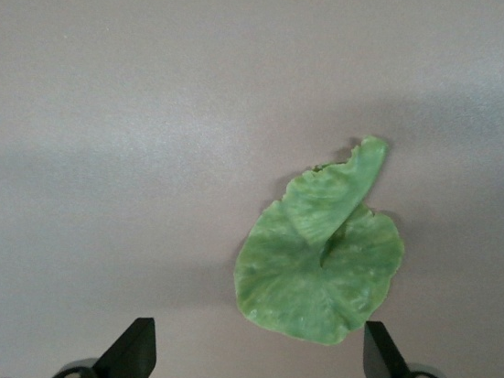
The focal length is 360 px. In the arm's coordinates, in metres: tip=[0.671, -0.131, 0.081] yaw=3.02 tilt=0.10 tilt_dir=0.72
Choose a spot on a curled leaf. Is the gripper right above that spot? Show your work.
Curled leaf: at (321, 256)
Spot straight below the gripper: (275, 278)
Offset right in the picture ≈ 0.031 m
Offset up in the picture ≈ 0.015 m
Picture right, in the arm's axes = (cos(yaw), sin(yaw)) = (cos(3.02), sin(3.02)) = (-0.993, 0.121)
Picture up, in the arm's axes = (-sin(yaw), cos(yaw)) = (-0.121, -0.993)
Move = offset right × picture right + offset up × picture up = 0.031 × (-0.993, 0.121) + 0.015 × (-0.121, -0.993) = (-0.033, -0.011) m
Target = tip + move = (0.671, -0.131) + (-0.033, -0.011) = (0.638, -0.142) m
Distance to move = √((-0.033)² + (-0.011)²) = 0.035 m
Lined up (within 0.02 m)? 0.035 ≥ 0.02, so no
